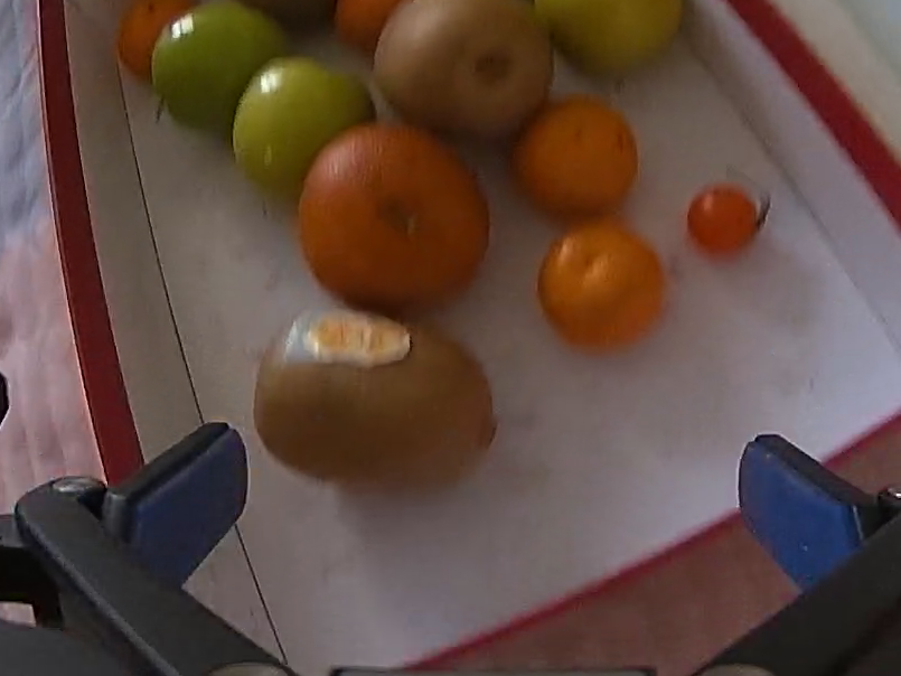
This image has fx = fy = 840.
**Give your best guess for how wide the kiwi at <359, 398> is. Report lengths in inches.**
Roughly 1.8 inches.

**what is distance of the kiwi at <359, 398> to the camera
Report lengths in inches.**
Close to 8.3 inches.

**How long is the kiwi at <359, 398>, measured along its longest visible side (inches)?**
It measures roughly 2.6 inches.

